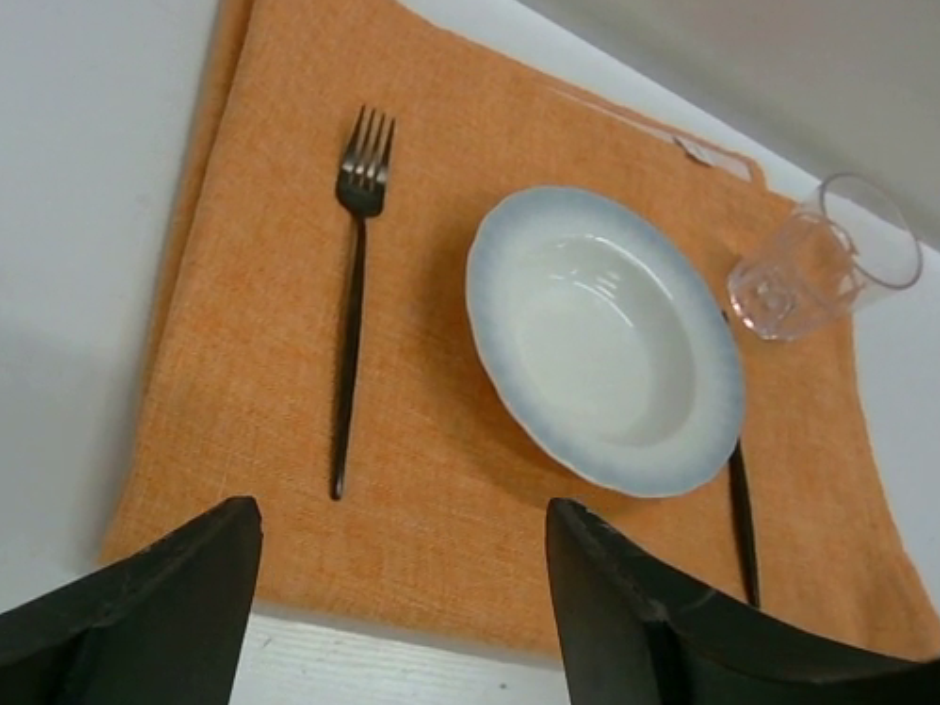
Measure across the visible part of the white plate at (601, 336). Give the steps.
Physical span ≈ 17.7 cm
Edge pixels: (515, 195), (690, 487)
Span in pixels = √((690 - 515)² + (487 - 195)²) = 340 px
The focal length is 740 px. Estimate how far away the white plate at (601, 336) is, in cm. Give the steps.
Depth = focal length × physical span / span in pixels = 740 × 17.7 / 340 = 38.5 cm
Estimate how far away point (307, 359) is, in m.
0.33
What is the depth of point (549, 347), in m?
0.40
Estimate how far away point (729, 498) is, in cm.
42.8
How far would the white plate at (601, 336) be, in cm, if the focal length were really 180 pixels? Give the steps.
Depth = focal length × physical span / span in pixels = 180 × 17.7 / 340 = 9.4 cm
